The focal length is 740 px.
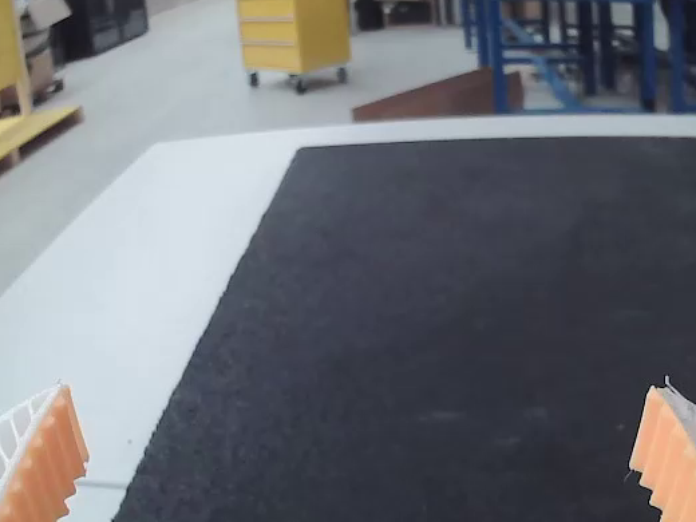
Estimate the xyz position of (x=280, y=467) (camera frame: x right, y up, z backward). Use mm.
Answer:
(-39, -118, -410)

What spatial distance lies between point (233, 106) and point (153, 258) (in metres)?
3.749

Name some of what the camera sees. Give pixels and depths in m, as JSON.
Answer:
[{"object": "white table", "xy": [130, 337], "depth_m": 0.569}, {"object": "yellow wheeled cabinet", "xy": [292, 16], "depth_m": 4.348}, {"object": "pale floor", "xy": [157, 76], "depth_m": 5.584}]

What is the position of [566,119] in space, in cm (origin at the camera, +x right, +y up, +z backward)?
(31.2, 20.4, -100.2)

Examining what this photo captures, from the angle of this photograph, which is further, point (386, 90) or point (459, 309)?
point (386, 90)

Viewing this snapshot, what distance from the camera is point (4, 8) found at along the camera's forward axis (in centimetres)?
422.1

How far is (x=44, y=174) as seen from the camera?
11.667 ft

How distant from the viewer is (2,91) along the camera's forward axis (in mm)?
4795

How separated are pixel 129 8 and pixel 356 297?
730.8 cm

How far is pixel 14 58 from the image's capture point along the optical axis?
444.5 centimetres

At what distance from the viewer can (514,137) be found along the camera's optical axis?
940 millimetres

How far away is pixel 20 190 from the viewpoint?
11.065 feet

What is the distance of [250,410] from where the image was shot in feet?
1.522

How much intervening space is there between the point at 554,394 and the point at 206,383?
0.233 metres

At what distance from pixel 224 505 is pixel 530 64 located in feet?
13.603

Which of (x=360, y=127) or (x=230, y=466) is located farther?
(x=360, y=127)

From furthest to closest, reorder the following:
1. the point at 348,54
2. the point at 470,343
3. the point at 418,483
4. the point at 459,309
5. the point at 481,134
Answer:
1. the point at 348,54
2. the point at 481,134
3. the point at 459,309
4. the point at 470,343
5. the point at 418,483

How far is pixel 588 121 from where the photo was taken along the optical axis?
39.03 inches
